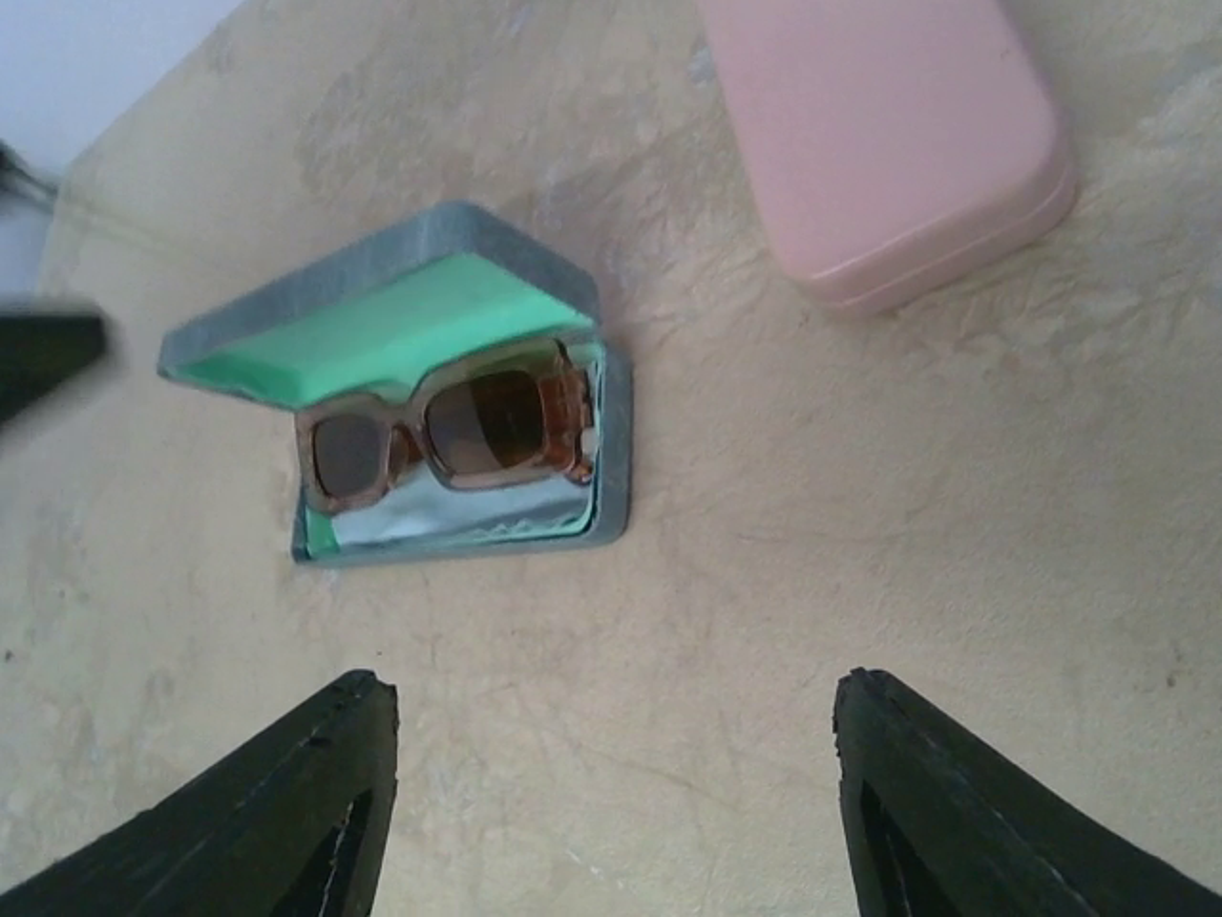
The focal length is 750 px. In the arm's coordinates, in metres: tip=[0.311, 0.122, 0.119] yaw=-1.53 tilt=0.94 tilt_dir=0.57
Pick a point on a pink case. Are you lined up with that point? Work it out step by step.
Pink case: at (902, 134)
Going straight down, the gripper lands at: (874, 711)
Gap right in the image ≈ 0.031 m
Gap up in the image ≈ 0.130 m
Image right, in the arm's axes = (cos(yaw), sin(yaw)) = (cos(-1.53), sin(-1.53)) = (0.041, -0.999)
Image up, in the arm's axes = (-sin(yaw), cos(yaw)) = (0.999, 0.041)
Move = gap right * image right + gap up * image up = 0.031 * (0.041, -0.999) + 0.130 * (0.999, 0.041) = (0.131, -0.026) m
Goal = tip + move = (0.311, 0.122) + (0.131, -0.026) = (0.442, 0.096) m
Distance to move = sqrt(0.131^2 + (-0.026)^2) = 0.134 m
Lined up (within 0.02 m)? 0.134 >= 0.02, so no
